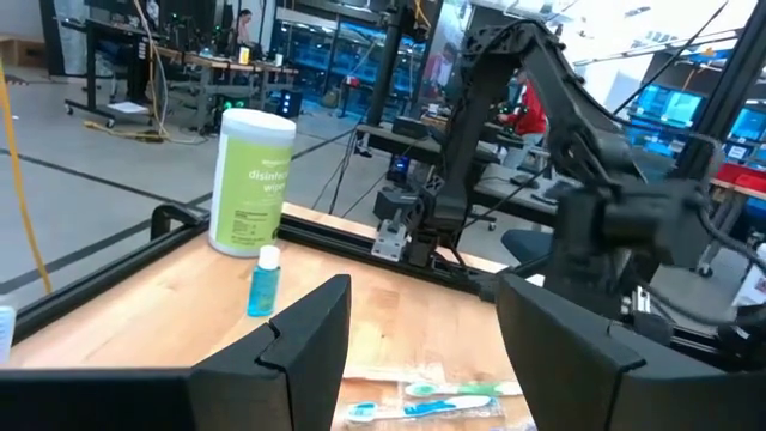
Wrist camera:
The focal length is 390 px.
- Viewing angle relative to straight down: 69 degrees
